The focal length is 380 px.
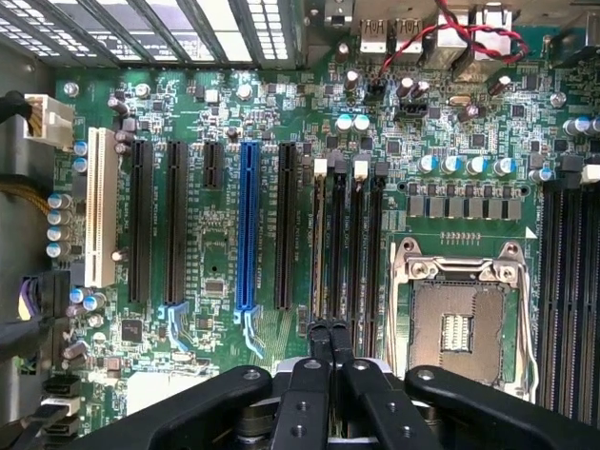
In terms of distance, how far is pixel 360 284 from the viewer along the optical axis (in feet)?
0.675

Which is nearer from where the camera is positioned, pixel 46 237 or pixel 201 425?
pixel 201 425

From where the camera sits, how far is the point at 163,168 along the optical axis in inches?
8.38

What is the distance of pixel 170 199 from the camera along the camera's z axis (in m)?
0.204

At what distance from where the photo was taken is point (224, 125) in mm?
212

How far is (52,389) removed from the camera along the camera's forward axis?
208mm

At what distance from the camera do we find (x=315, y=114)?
210 millimetres

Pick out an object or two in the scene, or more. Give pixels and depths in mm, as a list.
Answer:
- processor socket (456, 325): 205 mm

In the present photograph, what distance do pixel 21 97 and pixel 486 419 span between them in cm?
24.9

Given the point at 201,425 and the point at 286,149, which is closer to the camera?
the point at 201,425

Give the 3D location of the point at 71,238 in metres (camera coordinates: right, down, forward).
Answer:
(-0.132, 0.008, 0.214)

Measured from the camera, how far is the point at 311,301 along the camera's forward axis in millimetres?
207

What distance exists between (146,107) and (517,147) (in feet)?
0.685

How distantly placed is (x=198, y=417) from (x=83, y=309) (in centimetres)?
15.8

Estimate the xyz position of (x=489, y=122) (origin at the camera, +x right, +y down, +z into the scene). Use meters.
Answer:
(0.104, -0.056, 0.205)

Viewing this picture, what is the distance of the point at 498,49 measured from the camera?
0.577 feet

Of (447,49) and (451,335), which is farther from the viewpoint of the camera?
(451,335)

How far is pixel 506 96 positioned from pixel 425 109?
0.048 meters
